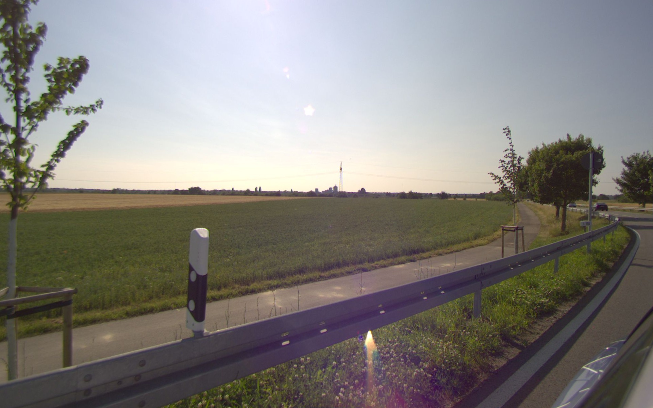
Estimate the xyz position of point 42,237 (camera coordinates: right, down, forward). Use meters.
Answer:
(-18.10, 2.33, 21.87)

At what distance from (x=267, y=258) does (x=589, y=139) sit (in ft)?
136

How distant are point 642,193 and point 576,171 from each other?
43386 mm

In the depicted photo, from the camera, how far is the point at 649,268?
310 inches

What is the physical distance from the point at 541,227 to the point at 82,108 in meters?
44.7

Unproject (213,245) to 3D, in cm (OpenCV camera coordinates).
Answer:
(-622, 249, 1937)

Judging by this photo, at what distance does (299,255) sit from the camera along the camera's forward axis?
17905 mm

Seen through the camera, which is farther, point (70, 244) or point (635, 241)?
point (70, 244)

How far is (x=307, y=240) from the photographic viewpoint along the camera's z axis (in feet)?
75.7

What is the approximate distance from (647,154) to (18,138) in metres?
77.9

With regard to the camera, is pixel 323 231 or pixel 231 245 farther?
pixel 323 231

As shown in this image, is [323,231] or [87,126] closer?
[87,126]

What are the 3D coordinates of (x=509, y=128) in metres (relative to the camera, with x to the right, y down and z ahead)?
(7.01, -2.60, 12.63)

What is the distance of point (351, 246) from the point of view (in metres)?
21.1

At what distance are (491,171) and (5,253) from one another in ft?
73.7

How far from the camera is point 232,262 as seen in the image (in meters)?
15.6

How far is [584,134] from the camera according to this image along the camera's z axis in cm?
3890

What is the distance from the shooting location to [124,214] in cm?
4734

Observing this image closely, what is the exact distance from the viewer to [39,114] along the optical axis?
11.6 feet

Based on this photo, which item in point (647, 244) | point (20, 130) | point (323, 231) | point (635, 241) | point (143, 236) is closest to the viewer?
point (20, 130)

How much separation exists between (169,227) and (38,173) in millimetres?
30016

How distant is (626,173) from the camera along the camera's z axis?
57.0 m

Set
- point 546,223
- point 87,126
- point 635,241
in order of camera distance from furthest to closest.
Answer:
point 546,223 > point 635,241 > point 87,126
